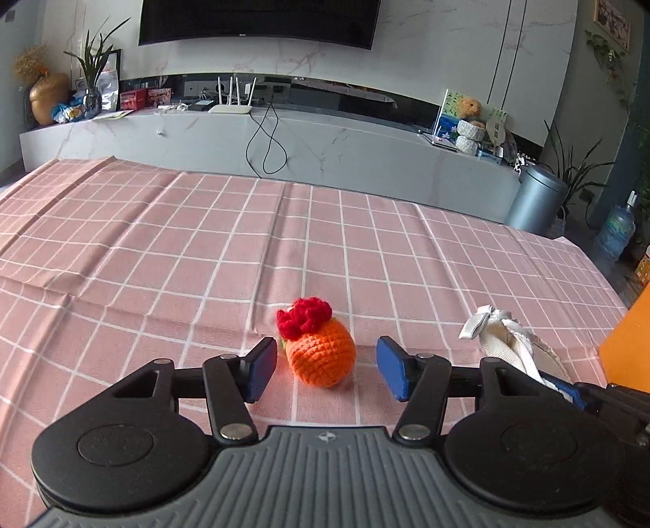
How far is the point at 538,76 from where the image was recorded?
3.702 feet

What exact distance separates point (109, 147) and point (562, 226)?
101.75 inches

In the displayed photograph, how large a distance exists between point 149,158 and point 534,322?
1.670 m

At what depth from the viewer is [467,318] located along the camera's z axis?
0.255 metres

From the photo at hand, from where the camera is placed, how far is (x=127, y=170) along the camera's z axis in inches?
15.81

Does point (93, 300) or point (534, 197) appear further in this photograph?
point (534, 197)

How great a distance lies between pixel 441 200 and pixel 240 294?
4.610 feet

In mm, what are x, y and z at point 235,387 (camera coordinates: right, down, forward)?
(-27, 34, 81)

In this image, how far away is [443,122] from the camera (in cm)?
138.0

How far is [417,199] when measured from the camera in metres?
1.435

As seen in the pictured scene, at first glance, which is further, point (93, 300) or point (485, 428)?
point (93, 300)

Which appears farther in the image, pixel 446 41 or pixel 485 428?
pixel 446 41

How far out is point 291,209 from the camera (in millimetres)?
357

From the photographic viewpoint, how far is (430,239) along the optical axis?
35.5cm

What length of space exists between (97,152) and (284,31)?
3.937 ft

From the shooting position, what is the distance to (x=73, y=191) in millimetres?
330

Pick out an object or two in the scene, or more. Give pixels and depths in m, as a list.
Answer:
- crocheted orange toy (320, 359): 0.163 m

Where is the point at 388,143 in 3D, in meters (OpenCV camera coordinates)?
(0.279, -0.577, 1.266)
